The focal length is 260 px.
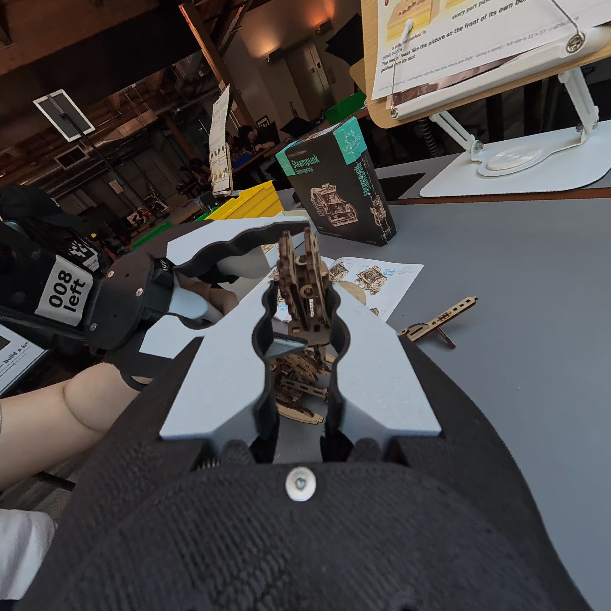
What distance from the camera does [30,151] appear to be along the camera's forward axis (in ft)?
16.06

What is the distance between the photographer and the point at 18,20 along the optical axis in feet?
10.43

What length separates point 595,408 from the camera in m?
0.15

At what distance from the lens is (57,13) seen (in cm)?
333.1

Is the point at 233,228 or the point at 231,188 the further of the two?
the point at 231,188

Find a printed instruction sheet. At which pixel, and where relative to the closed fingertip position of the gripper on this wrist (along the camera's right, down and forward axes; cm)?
(373, 281), offset (9.3, -1.9, 19.0)

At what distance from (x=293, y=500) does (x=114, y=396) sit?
34.9cm

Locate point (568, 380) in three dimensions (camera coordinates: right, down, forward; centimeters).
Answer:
(17.5, 5.0, 17.1)

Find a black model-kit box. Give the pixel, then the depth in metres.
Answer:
(344, 188), 0.363 metres

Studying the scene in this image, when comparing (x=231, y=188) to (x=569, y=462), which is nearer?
(x=569, y=462)

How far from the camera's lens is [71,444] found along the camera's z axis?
317mm

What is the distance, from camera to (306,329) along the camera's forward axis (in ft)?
0.47

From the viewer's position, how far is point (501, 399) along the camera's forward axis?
182 millimetres

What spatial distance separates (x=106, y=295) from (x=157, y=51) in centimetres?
587.6

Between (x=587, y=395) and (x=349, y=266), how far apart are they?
0.905ft

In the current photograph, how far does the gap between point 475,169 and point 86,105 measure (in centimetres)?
557.4

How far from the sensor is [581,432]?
0.494ft

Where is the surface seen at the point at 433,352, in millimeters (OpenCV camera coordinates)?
(116, 42, 231)
